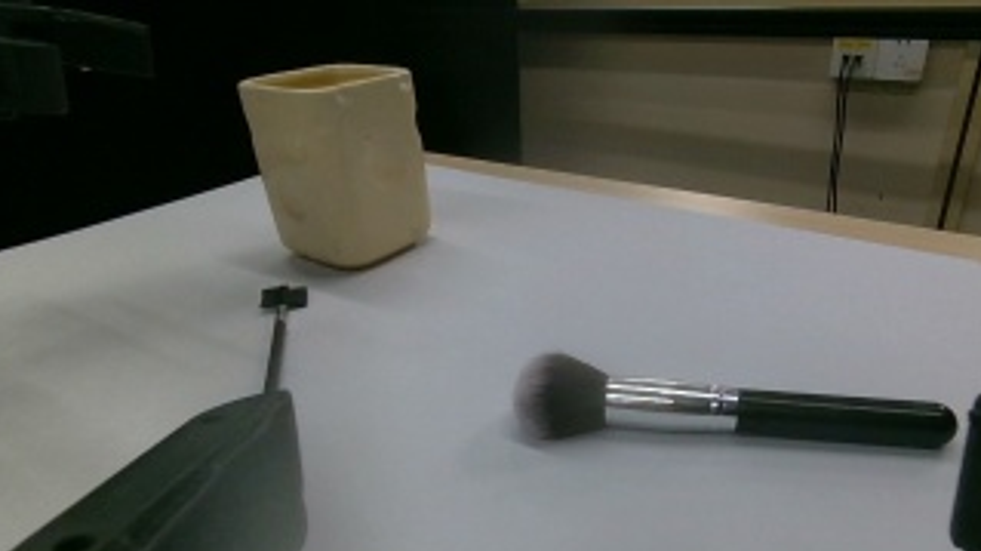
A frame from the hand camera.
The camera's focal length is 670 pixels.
> Sliding the beige cup straight sideways out of the frame, which way is the shorter trip, right or left?
left
> To set a cup down right next to the beige cup, which side of the image should it go on, right or left?
left
